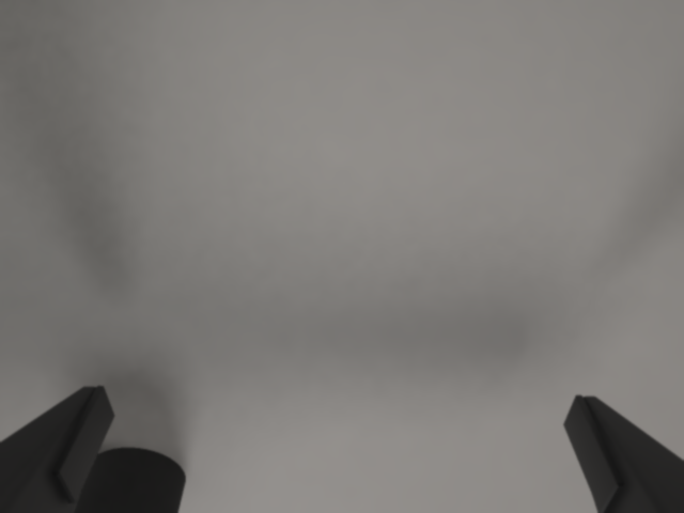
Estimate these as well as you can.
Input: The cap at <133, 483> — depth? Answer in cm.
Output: around 12.7 centimeters
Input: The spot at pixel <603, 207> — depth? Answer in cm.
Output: around 9.5 centimeters
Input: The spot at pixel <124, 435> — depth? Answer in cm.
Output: around 13.2 centimeters
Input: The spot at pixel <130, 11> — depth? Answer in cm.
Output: around 7.3 centimeters
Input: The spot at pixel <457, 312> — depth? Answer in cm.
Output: around 10.9 centimeters
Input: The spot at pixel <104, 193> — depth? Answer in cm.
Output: around 9.0 centimeters
